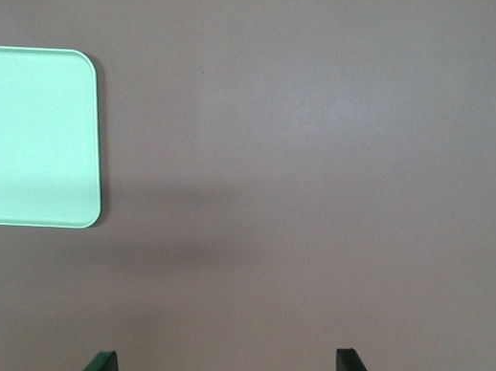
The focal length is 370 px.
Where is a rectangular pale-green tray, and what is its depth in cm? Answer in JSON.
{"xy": [21, 127], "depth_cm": 55.9}
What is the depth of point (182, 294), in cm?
61.5
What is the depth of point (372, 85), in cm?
54.0
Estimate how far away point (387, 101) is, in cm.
54.5
